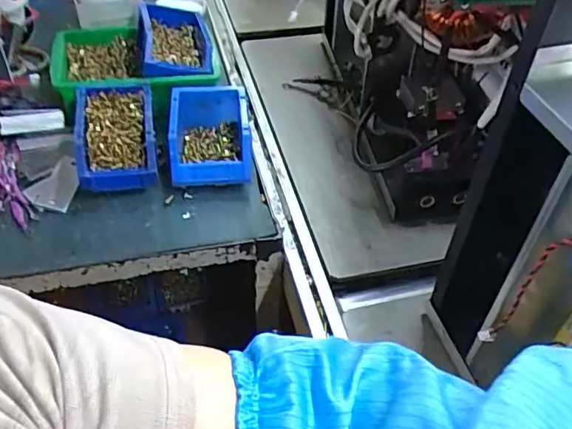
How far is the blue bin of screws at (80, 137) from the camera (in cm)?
76.3
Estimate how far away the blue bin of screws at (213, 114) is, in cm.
78.2
